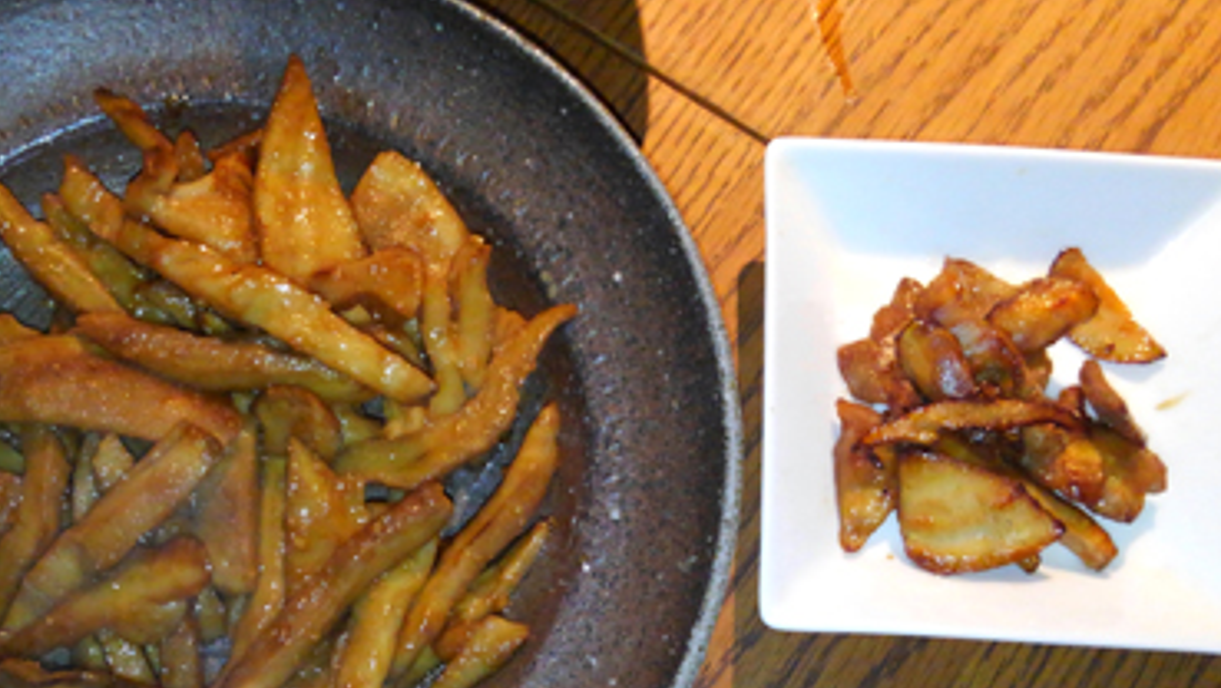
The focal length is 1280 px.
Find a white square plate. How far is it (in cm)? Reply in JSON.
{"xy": [1176, 398], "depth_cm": 30.6}
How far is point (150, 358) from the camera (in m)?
0.259
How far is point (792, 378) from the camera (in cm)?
29.2
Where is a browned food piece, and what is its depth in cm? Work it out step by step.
Location: (276, 312)
Edge pixels: (120, 229), (428, 391)
Span in the image = √((428 - 120)² + (391 - 229)²) = 348 px
True span ≈ 7.0 cm
Depth = focal length × true span / span in the image = 1280 × 7.0 / 348 = 25.7 cm
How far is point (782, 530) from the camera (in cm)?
28.3
